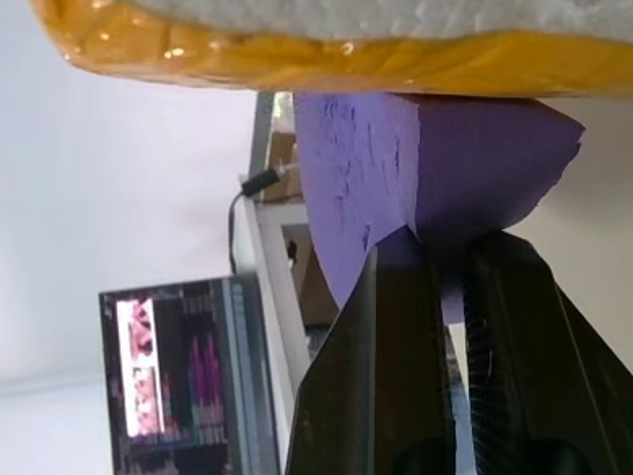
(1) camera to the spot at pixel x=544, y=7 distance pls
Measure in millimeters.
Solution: 54 millimetres.
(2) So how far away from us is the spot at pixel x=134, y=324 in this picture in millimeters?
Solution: 1010 millimetres.
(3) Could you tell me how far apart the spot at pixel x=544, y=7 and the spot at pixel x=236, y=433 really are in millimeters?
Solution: 1016 millimetres.
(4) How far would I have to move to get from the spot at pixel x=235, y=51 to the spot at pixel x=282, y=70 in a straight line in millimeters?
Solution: 5 millimetres.
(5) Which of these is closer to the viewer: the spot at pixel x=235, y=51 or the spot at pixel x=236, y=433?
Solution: The spot at pixel x=235, y=51.
